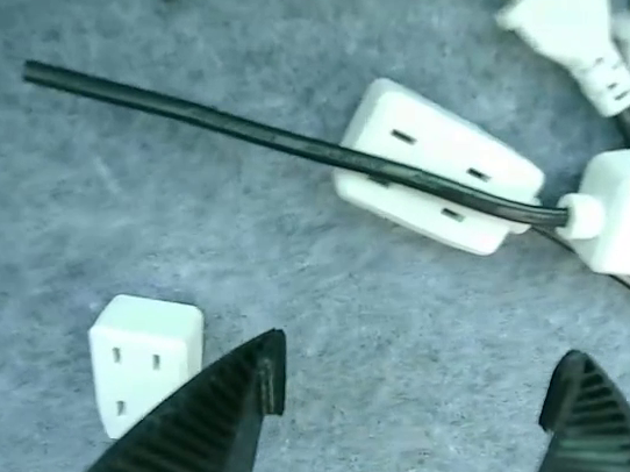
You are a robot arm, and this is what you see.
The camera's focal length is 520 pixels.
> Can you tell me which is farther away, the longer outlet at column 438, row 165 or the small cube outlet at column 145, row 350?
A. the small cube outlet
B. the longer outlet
A.
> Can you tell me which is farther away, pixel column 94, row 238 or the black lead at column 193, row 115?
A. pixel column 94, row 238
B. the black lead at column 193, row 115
A.
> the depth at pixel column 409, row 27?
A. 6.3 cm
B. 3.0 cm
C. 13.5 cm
C.
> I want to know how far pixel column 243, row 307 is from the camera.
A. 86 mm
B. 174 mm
B.
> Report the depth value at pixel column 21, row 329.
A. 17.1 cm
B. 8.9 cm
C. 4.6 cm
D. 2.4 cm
A.
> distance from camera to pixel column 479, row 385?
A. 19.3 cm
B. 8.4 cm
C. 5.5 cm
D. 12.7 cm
A.
